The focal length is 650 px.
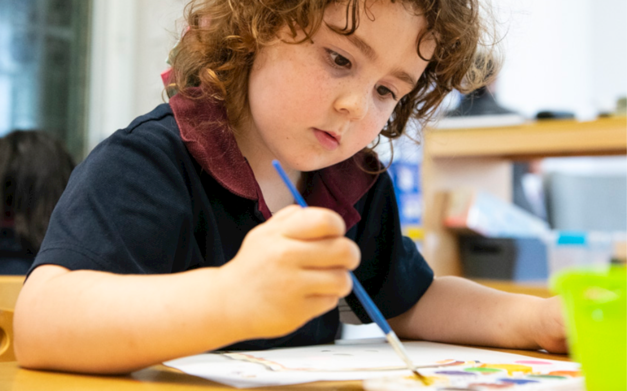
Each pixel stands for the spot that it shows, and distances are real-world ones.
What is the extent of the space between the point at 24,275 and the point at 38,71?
52.2 inches

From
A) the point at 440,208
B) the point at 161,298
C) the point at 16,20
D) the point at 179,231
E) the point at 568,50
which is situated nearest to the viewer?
the point at 161,298

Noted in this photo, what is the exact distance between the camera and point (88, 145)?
254 cm

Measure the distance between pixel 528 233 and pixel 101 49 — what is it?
175 centimetres

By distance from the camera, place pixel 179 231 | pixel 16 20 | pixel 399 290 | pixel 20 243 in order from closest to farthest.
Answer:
pixel 179 231 < pixel 399 290 < pixel 20 243 < pixel 16 20

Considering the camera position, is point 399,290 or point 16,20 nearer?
point 399,290

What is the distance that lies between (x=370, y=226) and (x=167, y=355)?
0.44m

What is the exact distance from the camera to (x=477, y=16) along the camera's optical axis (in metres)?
0.76

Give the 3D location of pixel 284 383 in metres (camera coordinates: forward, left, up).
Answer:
(0.44, 0.02, -0.13)

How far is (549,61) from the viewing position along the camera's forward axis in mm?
3158

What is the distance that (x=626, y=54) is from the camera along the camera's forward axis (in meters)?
3.13

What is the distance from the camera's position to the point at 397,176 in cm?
184

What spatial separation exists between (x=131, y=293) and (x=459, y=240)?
1.51 meters

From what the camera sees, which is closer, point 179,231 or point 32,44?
point 179,231

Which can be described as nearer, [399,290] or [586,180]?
[399,290]

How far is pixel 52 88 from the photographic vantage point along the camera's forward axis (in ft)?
8.09

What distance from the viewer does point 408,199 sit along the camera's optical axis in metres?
1.87

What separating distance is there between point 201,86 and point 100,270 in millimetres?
288

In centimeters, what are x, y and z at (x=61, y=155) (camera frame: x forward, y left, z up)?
(152, 59, 9)

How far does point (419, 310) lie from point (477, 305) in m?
0.08

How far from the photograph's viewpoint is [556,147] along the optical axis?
63.2 inches

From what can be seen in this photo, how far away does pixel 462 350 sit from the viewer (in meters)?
0.65

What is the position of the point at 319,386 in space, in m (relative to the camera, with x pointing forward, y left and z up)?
(0.43, 0.00, -0.13)
